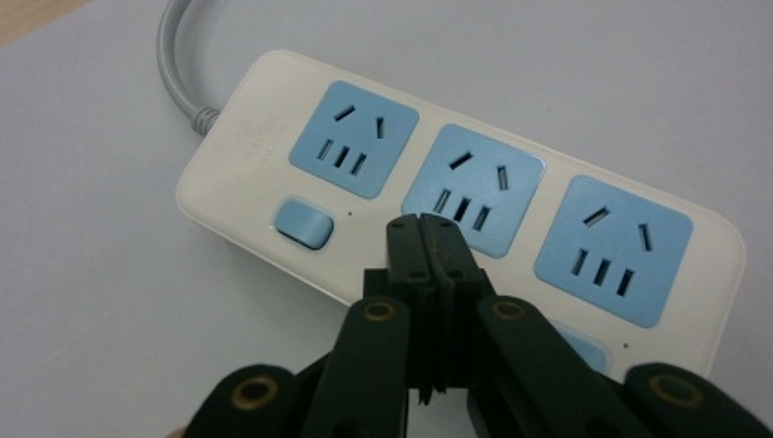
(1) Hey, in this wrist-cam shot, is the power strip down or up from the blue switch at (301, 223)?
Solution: Up.
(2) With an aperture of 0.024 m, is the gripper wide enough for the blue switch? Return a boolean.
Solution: True
